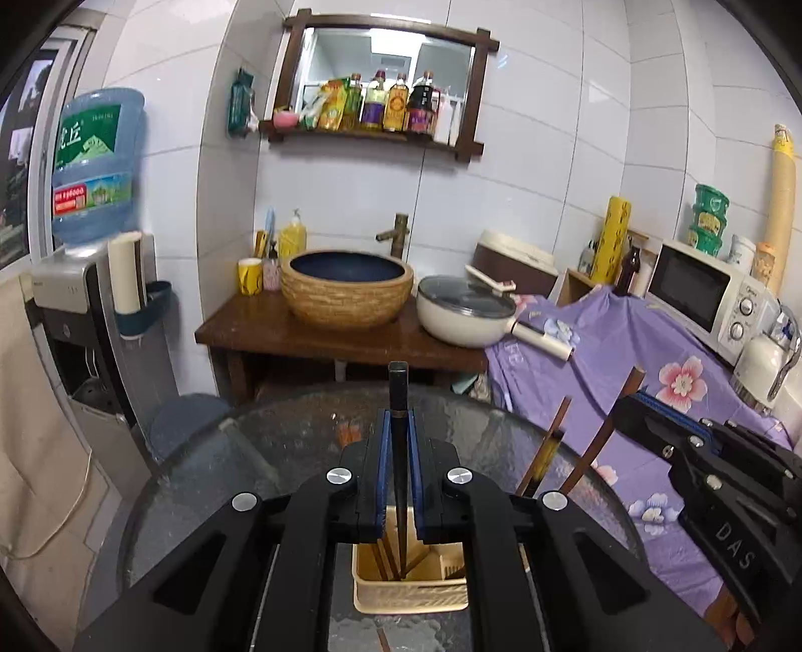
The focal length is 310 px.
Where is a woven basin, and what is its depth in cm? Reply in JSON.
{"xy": [348, 288], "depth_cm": 70.6}
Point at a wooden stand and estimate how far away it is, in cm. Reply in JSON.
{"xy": [319, 334], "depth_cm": 77.9}
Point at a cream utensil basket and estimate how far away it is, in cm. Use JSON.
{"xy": [409, 584], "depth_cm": 16.8}
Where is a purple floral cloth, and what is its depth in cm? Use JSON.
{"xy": [627, 351], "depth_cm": 75.8}
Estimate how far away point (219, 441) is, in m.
0.421
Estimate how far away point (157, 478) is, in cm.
31.6
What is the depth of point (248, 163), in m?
0.820
